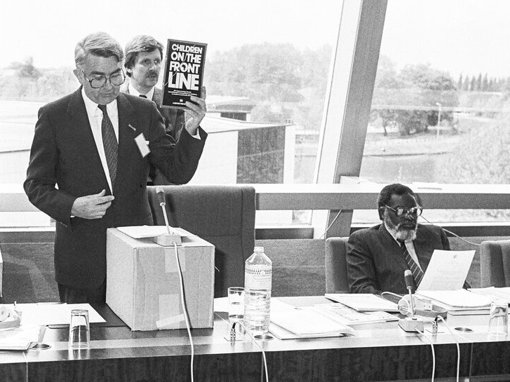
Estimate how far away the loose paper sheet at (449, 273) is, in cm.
307.6
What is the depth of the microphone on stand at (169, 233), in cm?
256.1
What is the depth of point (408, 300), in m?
2.75
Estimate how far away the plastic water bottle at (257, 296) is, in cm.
265.8
